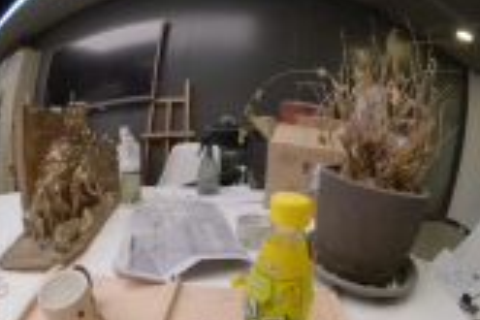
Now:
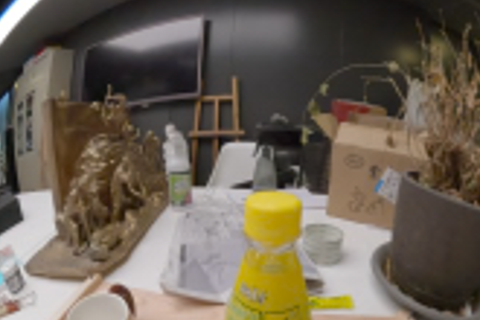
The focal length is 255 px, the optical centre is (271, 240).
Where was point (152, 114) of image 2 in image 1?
[108, 117]
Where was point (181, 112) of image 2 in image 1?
[135, 114]
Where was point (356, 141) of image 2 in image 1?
[290, 140]
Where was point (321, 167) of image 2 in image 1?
[263, 165]
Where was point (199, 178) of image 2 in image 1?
[150, 178]
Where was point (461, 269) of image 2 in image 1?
[376, 246]
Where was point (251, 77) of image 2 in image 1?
[204, 79]
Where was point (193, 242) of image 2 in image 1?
[141, 234]
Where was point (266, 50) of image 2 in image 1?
[220, 53]
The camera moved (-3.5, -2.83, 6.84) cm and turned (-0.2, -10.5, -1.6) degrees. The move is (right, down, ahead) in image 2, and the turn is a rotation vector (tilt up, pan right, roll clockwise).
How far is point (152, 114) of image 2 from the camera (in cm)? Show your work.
Match in image 1: (108, 117)
Lens distortion: too large to triangulate
Estimated depth ≈ 214.1 cm
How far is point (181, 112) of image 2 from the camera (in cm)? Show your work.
Match in image 1: (135, 114)
Lens distortion: too large to triangulate
Estimated depth ≈ 214.1 cm
